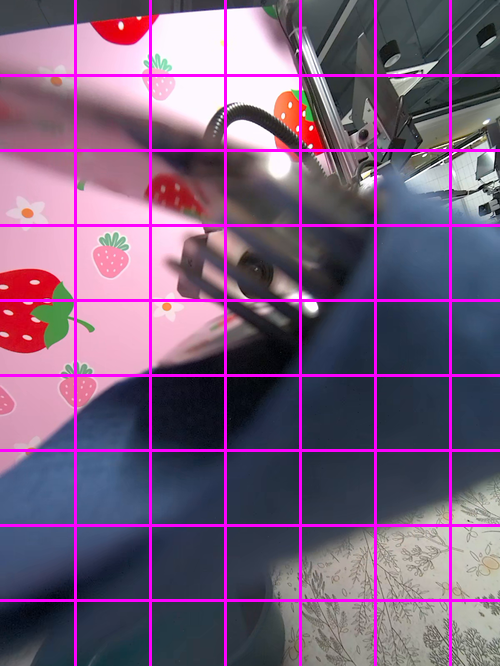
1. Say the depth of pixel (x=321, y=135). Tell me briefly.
Roughly 708 millimeters.
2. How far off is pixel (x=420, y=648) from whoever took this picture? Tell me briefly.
Around 238 millimeters.
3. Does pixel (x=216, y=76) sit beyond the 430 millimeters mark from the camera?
yep
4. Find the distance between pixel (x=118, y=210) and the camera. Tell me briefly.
Roughly 596 millimeters from the viewpoint.
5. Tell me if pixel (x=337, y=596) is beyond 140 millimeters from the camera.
yep
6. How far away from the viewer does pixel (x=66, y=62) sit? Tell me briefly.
Roughly 549 millimeters.
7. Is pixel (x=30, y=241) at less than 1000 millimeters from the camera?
yep
